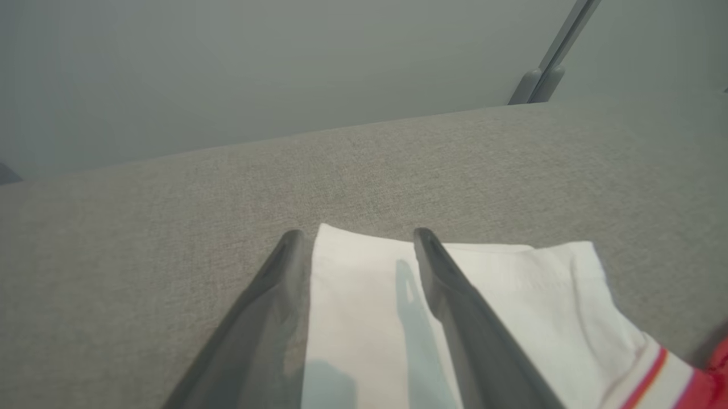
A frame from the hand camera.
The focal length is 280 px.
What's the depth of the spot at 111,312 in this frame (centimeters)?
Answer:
10.0
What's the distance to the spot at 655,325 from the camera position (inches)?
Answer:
4.8
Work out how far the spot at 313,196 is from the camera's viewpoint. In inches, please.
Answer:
5.6
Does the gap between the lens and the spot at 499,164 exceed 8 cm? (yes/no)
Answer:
yes
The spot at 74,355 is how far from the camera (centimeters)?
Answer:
9.0
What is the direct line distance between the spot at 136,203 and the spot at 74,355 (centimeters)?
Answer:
7.2
